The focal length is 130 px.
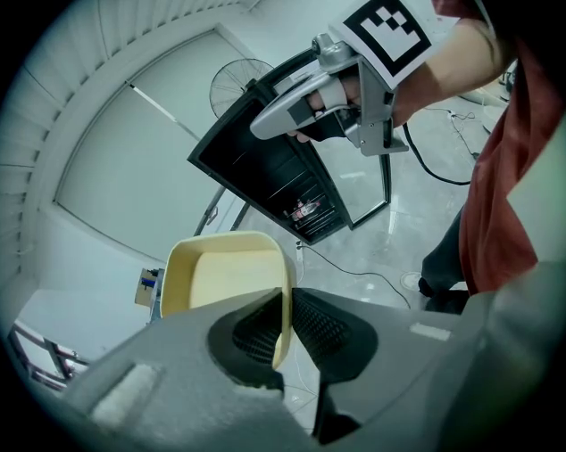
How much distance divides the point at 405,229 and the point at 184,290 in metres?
1.128

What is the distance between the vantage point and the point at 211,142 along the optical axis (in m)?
0.412

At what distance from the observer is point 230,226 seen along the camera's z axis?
1944 millimetres

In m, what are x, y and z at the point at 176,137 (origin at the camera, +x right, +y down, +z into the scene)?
(-1.397, -1.152, 1.292)

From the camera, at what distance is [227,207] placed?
1.875 m

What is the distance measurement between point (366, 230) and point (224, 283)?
3.350 ft

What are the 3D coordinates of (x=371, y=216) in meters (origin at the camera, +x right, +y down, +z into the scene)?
(0.662, -0.072, 0.896)

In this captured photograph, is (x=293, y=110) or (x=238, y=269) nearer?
(x=293, y=110)

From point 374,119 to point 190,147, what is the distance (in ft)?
7.033

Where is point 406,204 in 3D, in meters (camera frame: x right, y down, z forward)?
(0.899, -0.153, 0.768)

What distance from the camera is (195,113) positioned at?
132.9cm

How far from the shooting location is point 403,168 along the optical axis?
2.773ft

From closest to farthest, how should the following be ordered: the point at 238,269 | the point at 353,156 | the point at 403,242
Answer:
the point at 238,269
the point at 353,156
the point at 403,242

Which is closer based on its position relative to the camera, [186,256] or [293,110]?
[293,110]

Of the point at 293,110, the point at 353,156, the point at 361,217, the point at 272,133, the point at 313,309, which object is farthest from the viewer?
the point at 361,217

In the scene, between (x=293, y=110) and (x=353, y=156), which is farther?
(x=353, y=156)

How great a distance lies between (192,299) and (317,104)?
278 mm

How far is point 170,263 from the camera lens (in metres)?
0.149

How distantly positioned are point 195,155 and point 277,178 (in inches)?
16.18

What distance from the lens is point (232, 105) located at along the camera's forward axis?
13.24 inches

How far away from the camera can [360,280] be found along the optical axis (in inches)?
31.50

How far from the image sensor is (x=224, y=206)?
1901 millimetres

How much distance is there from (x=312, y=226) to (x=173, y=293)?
97.0 centimetres
